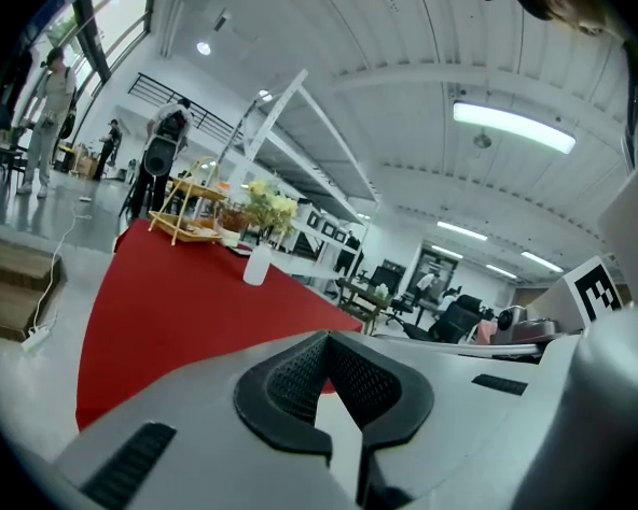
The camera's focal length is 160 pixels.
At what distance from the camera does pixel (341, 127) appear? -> Judging by eye, pixel (341, 127) is 2.04 meters from the camera.
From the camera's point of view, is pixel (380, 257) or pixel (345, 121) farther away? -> From the camera's viewpoint, the farther of pixel (345, 121) and pixel (380, 257) is pixel (380, 257).
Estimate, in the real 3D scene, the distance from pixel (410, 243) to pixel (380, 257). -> A straight line from pixel (410, 243) to pixel (380, 257) would be 1.01 meters long.
